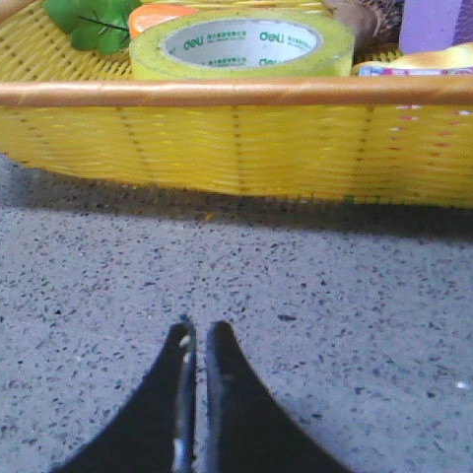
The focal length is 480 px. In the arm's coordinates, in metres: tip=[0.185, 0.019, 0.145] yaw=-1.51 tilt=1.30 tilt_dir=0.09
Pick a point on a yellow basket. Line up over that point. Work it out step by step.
Yellow basket: at (201, 138)
Spot straight below the gripper: (211, 444)
Offset right in the picture ≈ 0.004 m
Offset up in the picture ≈ 0.104 m
Picture right, in the arm's axes = (cos(yaw), sin(yaw)) = (cos(-1.51), sin(-1.51)) = (0.061, -0.998)
Picture up, in the arm's axes = (-sin(yaw), cos(yaw)) = (0.998, 0.061)
Move = offset right · picture right + offset up · picture up = 0.004 · (0.061, -0.998) + 0.104 · (0.998, 0.061) = (0.104, 0.002) m
New position = tip + move = (0.185, 0.019) + (0.104, 0.002) = (0.289, 0.021) m
Distance to move = √(0.104² + 0.002²) = 0.104 m
Lined up before moving (within 0.02 m)? 0.104 ≥ 0.02, so no
